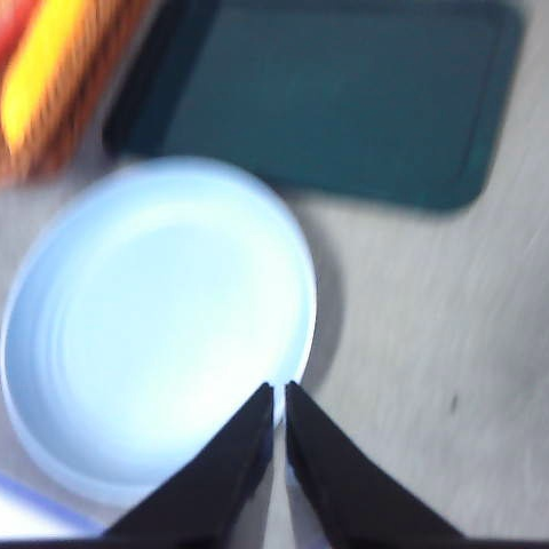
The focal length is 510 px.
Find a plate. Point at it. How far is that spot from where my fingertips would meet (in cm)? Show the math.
Where the fingertips would meet: pixel (280, 396), depth ~ 12.3 cm
Plate: pixel (159, 326), depth ~ 31.7 cm
Ahead = object depth - fingertip depth = 31.7 - 12.3 = 19.4 cm
Right of the fingertips ~ -7.3 cm
Down from the fingertips ~ 0.3 cm
Distance = sqrt(ahead**2 + right**2 + down**2) = sqrt(19.4**2 + (-7.3)**2 + 0.3**2) = 20.7 cm
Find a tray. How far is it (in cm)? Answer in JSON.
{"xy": [336, 103], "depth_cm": 33.2}
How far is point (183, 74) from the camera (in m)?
0.38
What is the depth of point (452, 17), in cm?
32.9
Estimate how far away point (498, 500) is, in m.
0.24
